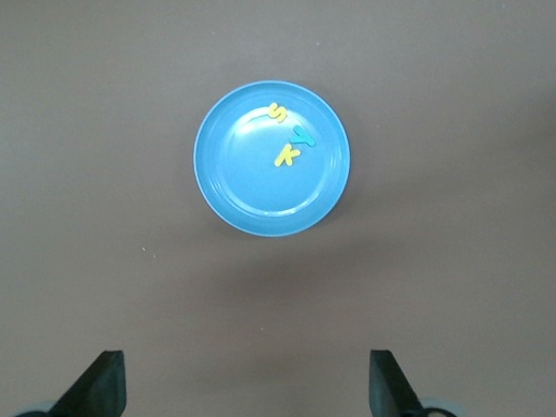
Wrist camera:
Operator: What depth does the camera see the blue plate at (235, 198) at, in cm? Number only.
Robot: 55.0
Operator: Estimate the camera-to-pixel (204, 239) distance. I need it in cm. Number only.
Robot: 56.9
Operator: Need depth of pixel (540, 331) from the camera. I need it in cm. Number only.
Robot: 58.4
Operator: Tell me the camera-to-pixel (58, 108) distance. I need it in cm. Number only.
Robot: 53.9
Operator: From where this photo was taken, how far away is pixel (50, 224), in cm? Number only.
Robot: 56.9
